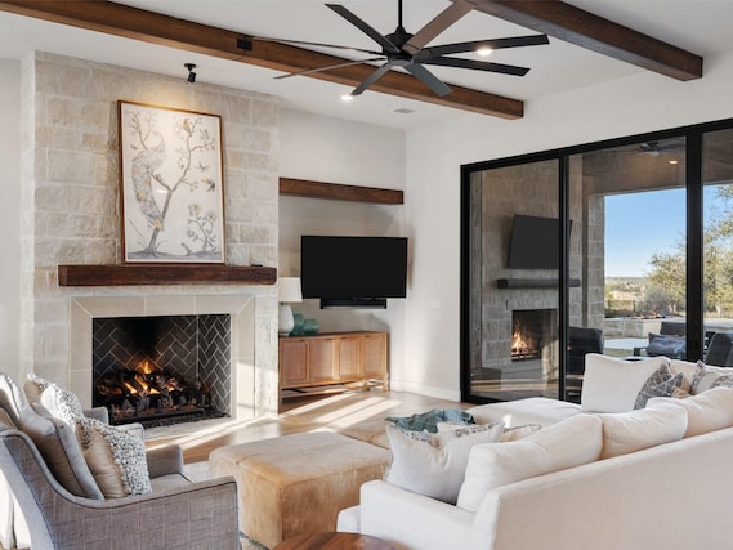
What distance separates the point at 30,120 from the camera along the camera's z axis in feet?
17.1

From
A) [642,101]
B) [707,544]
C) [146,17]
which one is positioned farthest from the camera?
[642,101]

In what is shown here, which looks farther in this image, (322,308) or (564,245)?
(322,308)

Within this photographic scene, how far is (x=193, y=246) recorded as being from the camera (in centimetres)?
585

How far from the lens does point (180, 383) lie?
21.1ft

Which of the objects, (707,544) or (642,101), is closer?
(707,544)

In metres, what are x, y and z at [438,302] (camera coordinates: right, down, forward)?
(0.79, 0.30, 7.49)

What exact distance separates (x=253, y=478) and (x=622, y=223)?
403cm

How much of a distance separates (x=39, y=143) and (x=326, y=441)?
323 centimetres

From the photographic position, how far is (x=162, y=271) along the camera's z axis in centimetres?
559

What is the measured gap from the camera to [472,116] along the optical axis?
280 inches

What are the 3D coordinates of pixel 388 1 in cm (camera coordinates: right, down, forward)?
(14, -169, 423)

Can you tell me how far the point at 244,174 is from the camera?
20.4 feet

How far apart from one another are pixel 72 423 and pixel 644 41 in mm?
4275

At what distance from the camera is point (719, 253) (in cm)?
521

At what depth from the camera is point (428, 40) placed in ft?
11.0

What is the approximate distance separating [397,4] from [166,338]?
3.73m

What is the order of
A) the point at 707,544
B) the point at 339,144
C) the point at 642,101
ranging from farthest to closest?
1. the point at 339,144
2. the point at 642,101
3. the point at 707,544

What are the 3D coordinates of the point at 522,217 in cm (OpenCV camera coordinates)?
(153, -57, 670)

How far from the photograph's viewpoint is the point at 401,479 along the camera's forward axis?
2.40 metres

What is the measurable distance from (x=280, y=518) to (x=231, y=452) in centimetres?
67

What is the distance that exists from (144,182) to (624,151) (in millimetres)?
4016

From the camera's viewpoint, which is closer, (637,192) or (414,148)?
(637,192)
